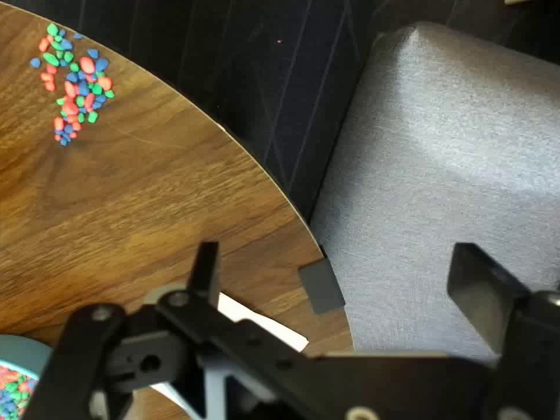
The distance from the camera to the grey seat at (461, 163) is 1048 millimetres.
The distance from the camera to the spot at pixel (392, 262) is 1165 millimetres.
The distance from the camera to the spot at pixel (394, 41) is 1028 millimetres.
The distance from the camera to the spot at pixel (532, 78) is 1030 millimetres.
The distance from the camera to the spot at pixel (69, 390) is 80 millimetres.
